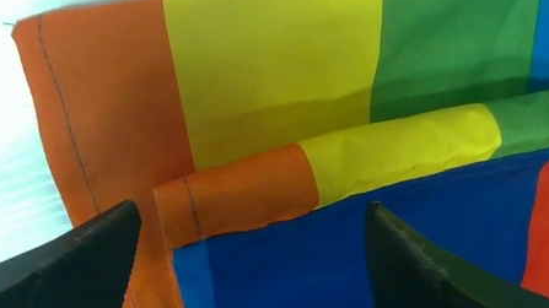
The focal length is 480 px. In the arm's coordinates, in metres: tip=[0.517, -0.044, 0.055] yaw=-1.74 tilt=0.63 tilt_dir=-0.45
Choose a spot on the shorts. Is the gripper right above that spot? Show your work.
Shorts: pixel (366, 140)
Where the gripper would land: (246, 205)
Gap right in the image: about 0.040 m
Gap up in the image: about 0.019 m
Image right, in the arm's axes = (cos(yaw), sin(yaw)) = (cos(-1.74), sin(-1.74)) = (-0.168, -0.986)
Image up, in the arm's axes = (-sin(yaw), cos(yaw)) = (0.986, -0.168)
Move = gap right * image right + gap up * image up = 0.040 * (-0.168, -0.986) + 0.019 * (0.986, -0.168) = (0.012, -0.043) m
Goal = tip + move = (0.517, -0.044) + (0.012, -0.043) = (0.529, -0.087) m
Length of the move = sqrt(0.012^2 + (-0.043)^2) = 0.045 m
Lined up (within 0.02 m)? 0.045 >= 0.02, so no
